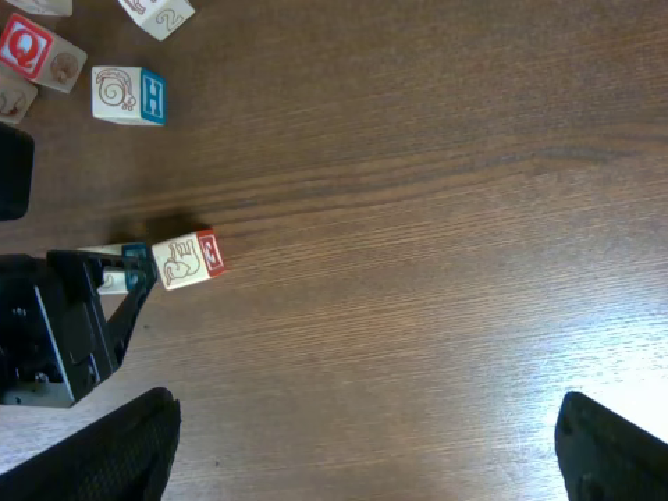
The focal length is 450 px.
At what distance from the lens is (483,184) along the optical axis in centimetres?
28.6

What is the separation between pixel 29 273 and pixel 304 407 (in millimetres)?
190

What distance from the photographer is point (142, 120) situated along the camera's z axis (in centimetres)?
29.1

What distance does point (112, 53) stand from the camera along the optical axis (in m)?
0.310

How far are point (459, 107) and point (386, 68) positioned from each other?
0.175 feet

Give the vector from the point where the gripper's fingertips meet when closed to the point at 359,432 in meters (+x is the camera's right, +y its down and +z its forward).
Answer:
(0.012, 0.093, 0.222)

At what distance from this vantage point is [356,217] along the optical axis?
0.983 feet

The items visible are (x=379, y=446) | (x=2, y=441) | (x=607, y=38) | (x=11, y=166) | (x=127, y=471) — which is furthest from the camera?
(x=2, y=441)

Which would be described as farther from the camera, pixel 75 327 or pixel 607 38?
pixel 607 38

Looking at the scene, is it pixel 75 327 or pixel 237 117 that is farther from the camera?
pixel 237 117

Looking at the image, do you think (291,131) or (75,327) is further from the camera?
(291,131)

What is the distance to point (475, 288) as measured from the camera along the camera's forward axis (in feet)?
0.966

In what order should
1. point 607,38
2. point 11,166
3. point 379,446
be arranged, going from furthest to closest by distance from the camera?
point 379,446
point 607,38
point 11,166

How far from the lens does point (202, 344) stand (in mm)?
324

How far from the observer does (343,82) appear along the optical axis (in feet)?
0.957

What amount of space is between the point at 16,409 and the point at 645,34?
503mm

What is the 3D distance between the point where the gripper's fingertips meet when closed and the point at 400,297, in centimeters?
21.1

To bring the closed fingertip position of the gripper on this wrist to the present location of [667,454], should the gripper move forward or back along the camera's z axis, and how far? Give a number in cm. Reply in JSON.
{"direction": "back", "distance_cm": 3.2}

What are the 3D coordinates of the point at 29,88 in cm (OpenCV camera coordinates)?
(-20.2, -10.8, 31.3)

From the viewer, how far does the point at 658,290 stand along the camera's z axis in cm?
27.9

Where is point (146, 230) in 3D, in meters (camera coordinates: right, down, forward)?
(-0.128, -0.014, 0.320)

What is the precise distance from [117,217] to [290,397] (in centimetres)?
17.3

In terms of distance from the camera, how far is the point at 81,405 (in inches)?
13.44

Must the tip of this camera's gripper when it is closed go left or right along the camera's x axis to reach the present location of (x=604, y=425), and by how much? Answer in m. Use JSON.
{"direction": "right", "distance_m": 0.040}

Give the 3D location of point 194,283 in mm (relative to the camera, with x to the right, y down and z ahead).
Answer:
(-96, 23, 320)

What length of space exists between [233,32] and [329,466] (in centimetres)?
30.4

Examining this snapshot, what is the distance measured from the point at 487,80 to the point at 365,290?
0.515ft
